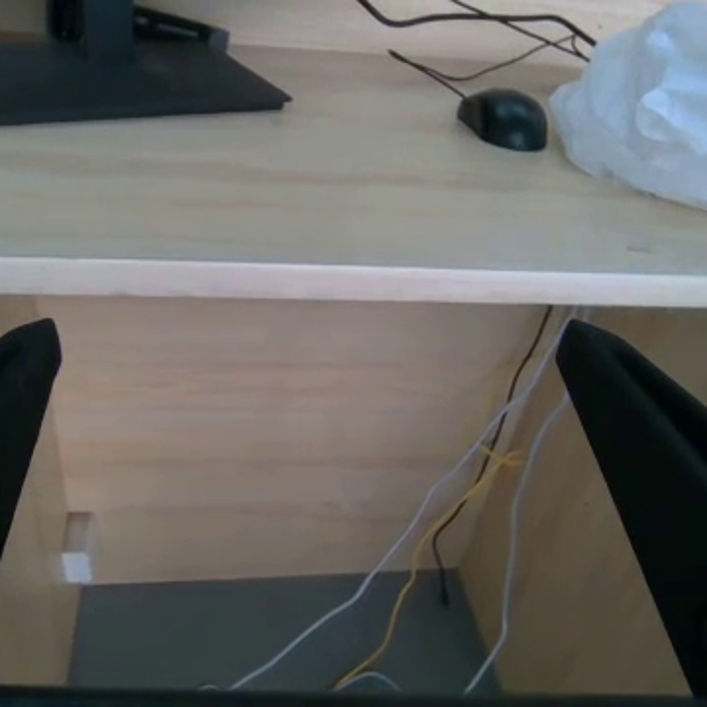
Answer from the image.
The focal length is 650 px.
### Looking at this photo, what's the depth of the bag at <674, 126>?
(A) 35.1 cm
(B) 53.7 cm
(A) 35.1 cm

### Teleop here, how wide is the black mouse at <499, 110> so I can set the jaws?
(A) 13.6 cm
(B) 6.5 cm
(B) 6.5 cm

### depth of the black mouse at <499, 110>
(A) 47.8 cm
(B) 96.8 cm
(A) 47.8 cm

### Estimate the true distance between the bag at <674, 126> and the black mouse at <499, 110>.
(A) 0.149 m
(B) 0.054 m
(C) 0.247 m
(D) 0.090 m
(A) 0.149 m

